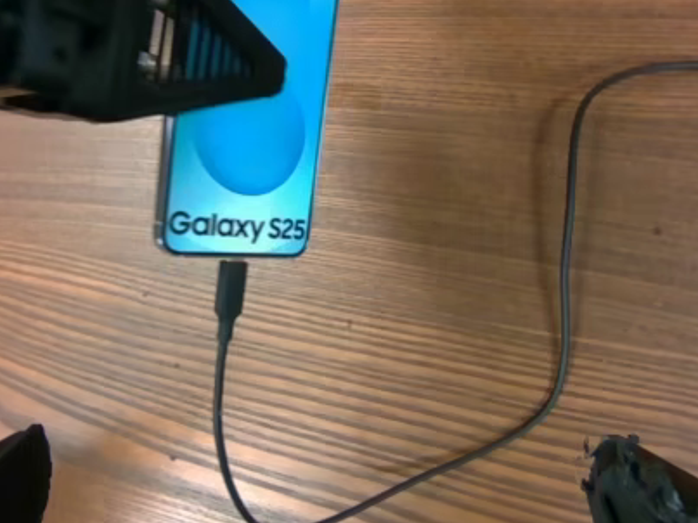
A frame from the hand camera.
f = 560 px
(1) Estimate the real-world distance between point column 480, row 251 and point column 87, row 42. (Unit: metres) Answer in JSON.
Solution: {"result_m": 0.230}
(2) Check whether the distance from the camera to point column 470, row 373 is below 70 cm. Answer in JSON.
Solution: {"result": true}
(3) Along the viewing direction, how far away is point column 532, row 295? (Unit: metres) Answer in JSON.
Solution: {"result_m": 0.308}
